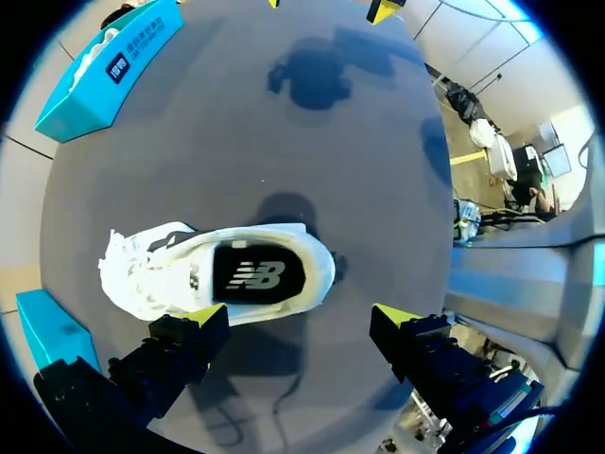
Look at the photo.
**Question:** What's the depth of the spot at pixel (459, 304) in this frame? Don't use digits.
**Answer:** Forty-six centimetres

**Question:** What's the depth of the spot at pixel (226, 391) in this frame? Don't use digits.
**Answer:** Twenty-one centimetres

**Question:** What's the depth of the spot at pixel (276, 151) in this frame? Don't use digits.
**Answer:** Twenty-four centimetres

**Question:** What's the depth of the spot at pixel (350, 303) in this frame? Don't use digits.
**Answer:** Twenty-four centimetres

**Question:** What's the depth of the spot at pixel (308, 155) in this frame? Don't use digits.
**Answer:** Twenty-four centimetres

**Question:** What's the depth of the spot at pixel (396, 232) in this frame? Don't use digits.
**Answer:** Twenty-five centimetres

